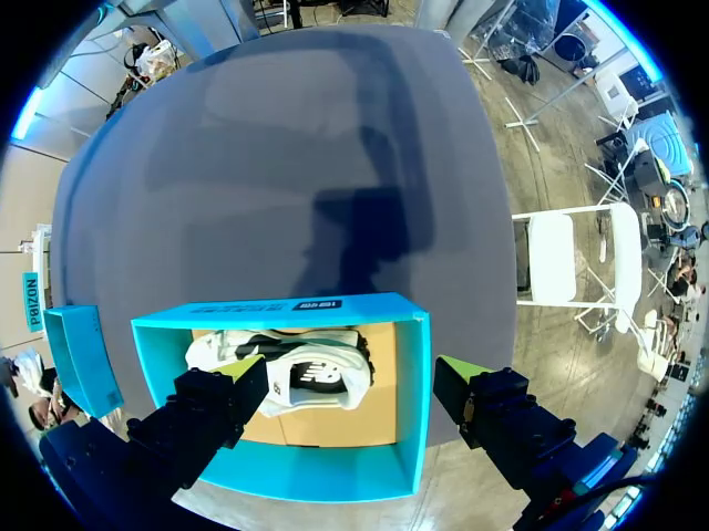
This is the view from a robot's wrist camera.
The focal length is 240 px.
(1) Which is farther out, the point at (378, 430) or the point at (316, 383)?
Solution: The more distant is the point at (378, 430).
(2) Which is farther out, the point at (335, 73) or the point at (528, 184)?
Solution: The more distant is the point at (528, 184).
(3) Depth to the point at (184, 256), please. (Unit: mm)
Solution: I'd estimate 341 mm.
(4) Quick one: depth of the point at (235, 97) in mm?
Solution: Looks like 332 mm.
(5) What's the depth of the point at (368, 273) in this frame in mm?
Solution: Close to 347 mm.
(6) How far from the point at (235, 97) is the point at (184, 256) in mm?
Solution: Straight line: 331 mm.
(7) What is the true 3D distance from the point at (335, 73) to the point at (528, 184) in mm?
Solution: That's roughly 1446 mm.
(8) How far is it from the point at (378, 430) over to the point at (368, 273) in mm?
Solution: Estimated: 287 mm.
